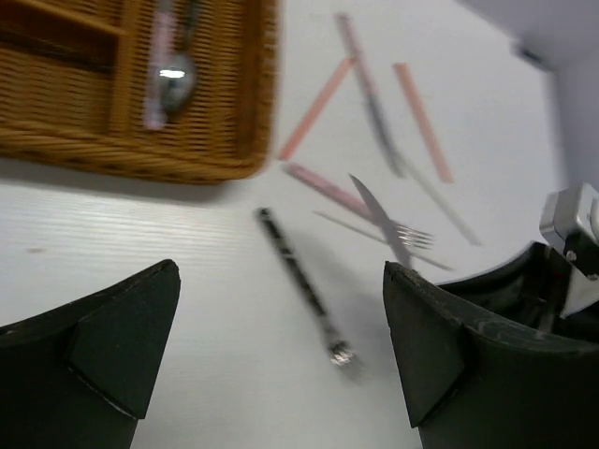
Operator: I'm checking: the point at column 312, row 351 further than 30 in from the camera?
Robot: no
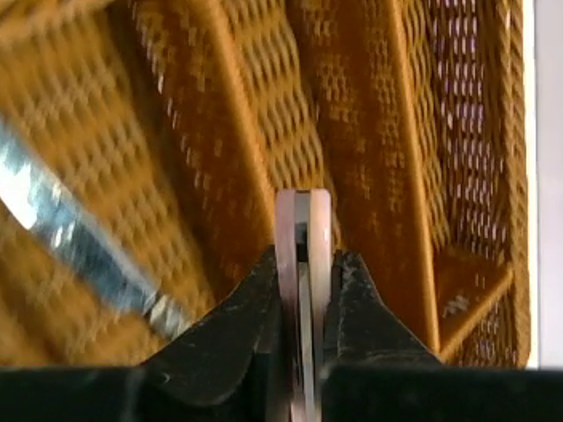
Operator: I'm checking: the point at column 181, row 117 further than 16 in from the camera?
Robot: no
